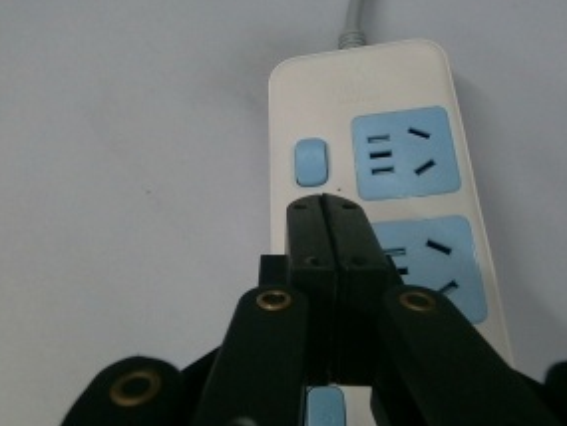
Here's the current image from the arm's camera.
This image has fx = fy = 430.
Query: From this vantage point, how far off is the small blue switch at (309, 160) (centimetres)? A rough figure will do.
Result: roughly 16 cm
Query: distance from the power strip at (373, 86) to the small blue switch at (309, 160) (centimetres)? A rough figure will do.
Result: roughly 4 cm
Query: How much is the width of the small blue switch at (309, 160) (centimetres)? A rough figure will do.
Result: roughly 1 cm
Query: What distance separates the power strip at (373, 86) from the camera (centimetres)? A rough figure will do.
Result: roughly 16 cm
